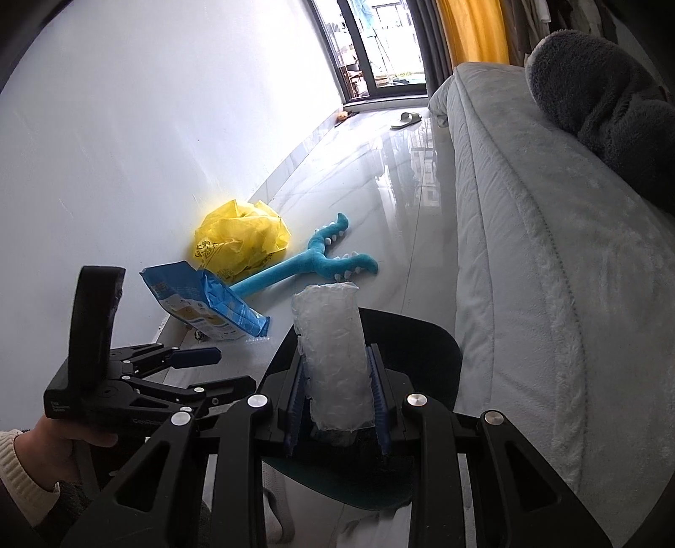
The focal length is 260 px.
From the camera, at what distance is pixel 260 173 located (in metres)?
1.099

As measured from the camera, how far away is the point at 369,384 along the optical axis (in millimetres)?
108

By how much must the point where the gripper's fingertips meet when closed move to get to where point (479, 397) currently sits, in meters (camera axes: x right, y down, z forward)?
(0.095, 0.040, 0.016)

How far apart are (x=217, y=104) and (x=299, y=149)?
24.23 inches

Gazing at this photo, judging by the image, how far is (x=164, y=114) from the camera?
59.2 centimetres

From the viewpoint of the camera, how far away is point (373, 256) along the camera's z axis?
758 mm

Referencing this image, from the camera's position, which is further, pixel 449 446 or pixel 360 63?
pixel 360 63

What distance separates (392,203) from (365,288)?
1.256 feet

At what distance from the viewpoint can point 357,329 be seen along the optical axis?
113mm

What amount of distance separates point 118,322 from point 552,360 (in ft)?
2.974

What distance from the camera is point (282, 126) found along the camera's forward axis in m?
1.196

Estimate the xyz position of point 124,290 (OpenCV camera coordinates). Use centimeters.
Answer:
(-64.5, 1.8, 59.2)

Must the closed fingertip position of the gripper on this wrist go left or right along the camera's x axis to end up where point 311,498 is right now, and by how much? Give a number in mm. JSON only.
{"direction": "left", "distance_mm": 55}

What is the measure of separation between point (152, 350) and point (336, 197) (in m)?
0.929

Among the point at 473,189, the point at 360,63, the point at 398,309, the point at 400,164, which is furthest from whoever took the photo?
the point at 360,63

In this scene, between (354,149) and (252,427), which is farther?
(354,149)

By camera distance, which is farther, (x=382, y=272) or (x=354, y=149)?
(x=354, y=149)

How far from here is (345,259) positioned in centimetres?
72.3

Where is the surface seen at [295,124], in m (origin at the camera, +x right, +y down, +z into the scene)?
(-0.244, -0.927, 1.290)

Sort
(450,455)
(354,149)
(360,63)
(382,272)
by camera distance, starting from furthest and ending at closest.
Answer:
(360,63) → (354,149) → (382,272) → (450,455)

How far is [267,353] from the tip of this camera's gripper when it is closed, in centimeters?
56.4

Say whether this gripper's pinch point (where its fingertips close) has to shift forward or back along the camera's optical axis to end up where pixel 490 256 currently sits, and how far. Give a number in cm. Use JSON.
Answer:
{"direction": "forward", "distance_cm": 7.1}

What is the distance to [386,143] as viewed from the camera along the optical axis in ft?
4.019

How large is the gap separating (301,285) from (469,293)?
0.586 m

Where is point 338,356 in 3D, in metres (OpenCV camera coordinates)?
(0.001, 0.031, 0.109)

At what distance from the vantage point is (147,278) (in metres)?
0.494

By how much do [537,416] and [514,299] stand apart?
3.26 inches
